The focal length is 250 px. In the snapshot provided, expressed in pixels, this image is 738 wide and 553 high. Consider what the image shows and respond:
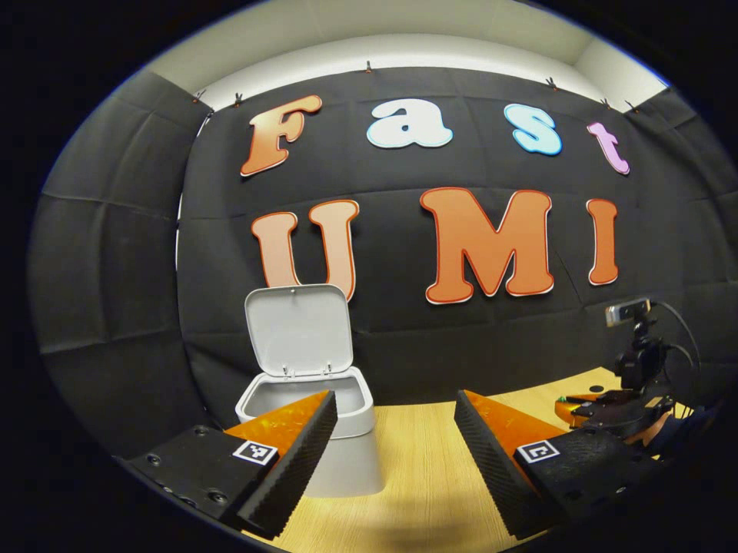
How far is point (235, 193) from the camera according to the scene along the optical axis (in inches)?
27.52

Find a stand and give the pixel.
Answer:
[639, 341]

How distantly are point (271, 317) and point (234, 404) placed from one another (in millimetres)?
552

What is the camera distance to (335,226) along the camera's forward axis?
625 mm

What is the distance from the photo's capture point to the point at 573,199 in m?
0.512

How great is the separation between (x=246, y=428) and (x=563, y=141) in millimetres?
986

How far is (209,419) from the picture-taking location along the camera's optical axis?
617 millimetres

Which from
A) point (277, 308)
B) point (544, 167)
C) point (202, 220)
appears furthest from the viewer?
point (202, 220)

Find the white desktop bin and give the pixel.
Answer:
(332,430)

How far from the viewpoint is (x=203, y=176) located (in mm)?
687

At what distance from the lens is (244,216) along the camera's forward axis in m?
0.699

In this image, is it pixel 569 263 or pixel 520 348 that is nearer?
pixel 569 263

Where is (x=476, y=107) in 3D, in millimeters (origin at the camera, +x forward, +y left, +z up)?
(547, -319, 617)

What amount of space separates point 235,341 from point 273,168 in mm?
637

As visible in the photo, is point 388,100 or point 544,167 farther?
point 388,100

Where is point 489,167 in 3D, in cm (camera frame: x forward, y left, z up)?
(55.8, -32.3, 34.8)

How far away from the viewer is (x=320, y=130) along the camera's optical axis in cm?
64.8

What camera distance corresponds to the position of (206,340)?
2.201 feet

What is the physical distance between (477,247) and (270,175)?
658 mm
